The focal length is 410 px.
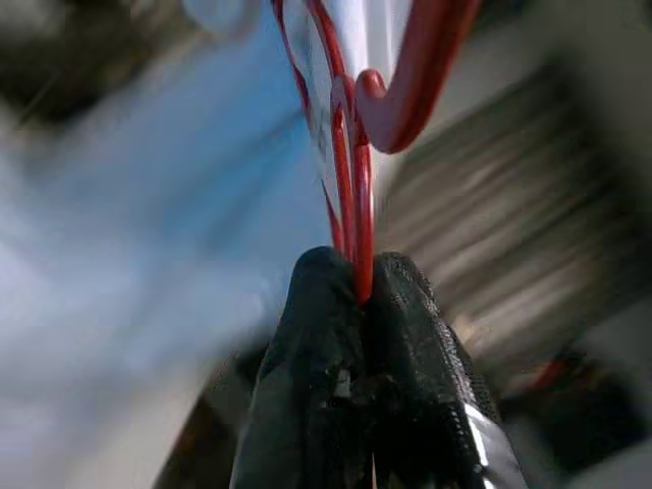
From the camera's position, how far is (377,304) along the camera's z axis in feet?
0.234

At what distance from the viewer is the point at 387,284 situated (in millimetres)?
73

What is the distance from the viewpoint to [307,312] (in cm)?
6.7

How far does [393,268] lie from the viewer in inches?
3.01

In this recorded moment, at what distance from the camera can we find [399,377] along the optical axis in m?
0.059

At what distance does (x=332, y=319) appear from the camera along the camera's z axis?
0.213ft

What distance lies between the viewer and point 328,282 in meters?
0.072

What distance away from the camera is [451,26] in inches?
2.30

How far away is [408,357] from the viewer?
61mm
